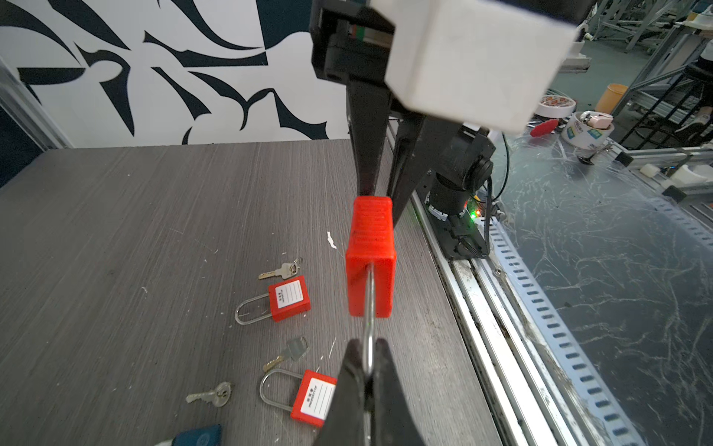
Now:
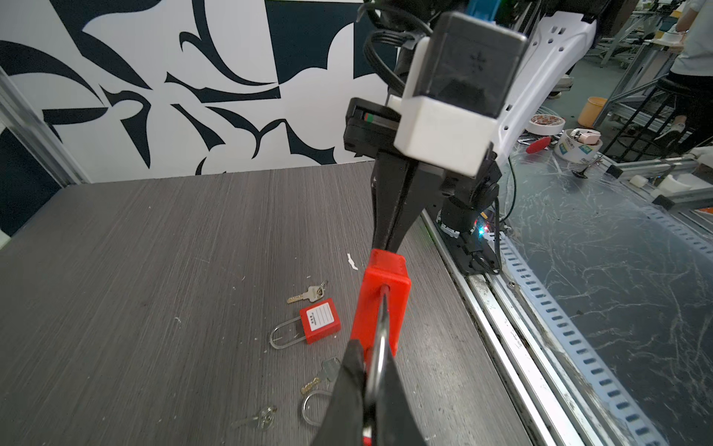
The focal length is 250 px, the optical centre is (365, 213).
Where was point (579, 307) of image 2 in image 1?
[568, 299]
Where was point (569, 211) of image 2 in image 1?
[569, 199]
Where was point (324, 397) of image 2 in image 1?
[286, 377]
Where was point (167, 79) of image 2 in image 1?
[146, 39]
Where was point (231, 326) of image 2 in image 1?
[198, 299]
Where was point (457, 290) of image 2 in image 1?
[439, 275]
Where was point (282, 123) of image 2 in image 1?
[270, 93]
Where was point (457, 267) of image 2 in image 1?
[442, 250]
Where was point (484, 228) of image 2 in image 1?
[476, 212]
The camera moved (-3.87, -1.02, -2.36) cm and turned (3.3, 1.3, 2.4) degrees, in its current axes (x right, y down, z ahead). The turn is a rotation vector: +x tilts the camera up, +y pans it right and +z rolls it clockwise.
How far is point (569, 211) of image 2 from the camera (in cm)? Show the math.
In image 1: (569, 199)
Lens distortion: small
Corrected for the turn = (569, 199) rotated by (-3.3, -1.3, -2.4) degrees = (559, 205)
Shift in x = 559 - 569 = -10 px
Pixels from centre = 559 - 365 = 194 px
Depth = (focal length · move right - pixels from centre · move ahead) / shift = (250 · (-3.87) - 194 · (-2.36)) / (-10) = (-967.5 - (-457.84)) / (-10) = -509.66 / (-10) = 51.0 cm
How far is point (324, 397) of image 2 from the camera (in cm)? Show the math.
In image 1: (286, 377)
Lens distortion: small, but non-square pixels can throw off triangulation
Depth by eye ≈ 28.1 cm
